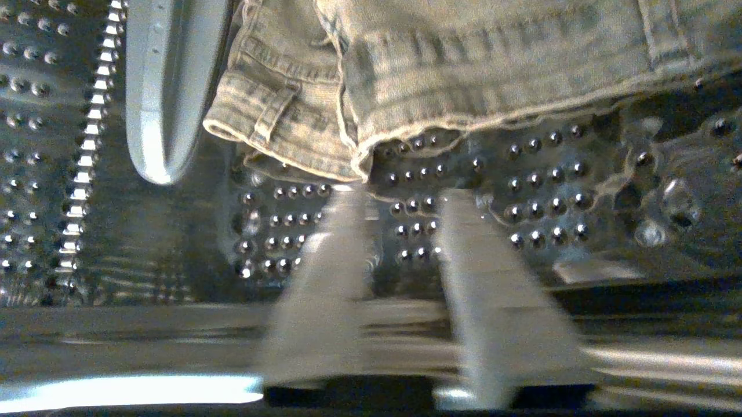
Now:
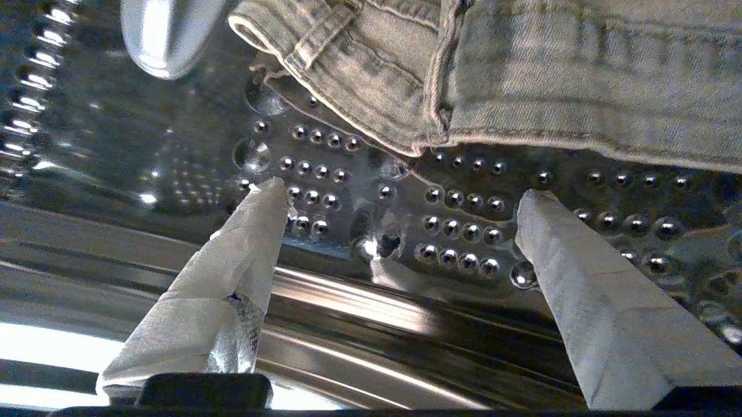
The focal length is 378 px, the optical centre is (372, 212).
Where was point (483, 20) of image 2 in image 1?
[351, 63]
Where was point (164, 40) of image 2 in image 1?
[161, 154]
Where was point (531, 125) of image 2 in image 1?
[403, 117]
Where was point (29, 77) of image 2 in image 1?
[70, 209]
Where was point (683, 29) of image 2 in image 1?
[494, 23]
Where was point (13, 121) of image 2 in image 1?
[63, 245]
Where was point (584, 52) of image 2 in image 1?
[425, 59]
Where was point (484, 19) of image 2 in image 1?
[352, 62]
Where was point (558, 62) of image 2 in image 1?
[407, 71]
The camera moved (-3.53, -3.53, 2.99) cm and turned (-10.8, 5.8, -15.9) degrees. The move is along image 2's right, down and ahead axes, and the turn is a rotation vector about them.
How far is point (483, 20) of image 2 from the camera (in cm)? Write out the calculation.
In image 1: (351, 63)
Lens distortion: small
Corrected for the turn = (351, 63) rotated by (10.8, -5.8, 15.9) degrees = (365, -33)
Disparity in x = 365 - 483 = -118 px
Pixels from centre = 365 - 372 = -7 px
Depth = (focal length × move right - pixels from centre × move ahead) / disparity = (378 × (-3.53) - (-7) × 2.99) / (-118) = (-1334.34 - (-20.93)) / (-118) = -1313.41 / (-118) = 11.1 cm
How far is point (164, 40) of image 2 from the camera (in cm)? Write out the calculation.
In image 1: (161, 154)
Lens distortion: small
Corrected for the turn = (161, 154) rotated by (10.8, -5.8, 15.9) degrees = (130, 2)
Disparity in y = 2 - 40 = -38 px
Pixels from centre = 2 - 212 = -210 px
Depth = (focal length × move down - pixels from centre × move ahead) / disparity = (378 × (-3.53) - (-210) × 2.99) / (-38) = (-1334.34 - (-627.9)) / (-38) = -706.44 / (-38) = 18.6 cm
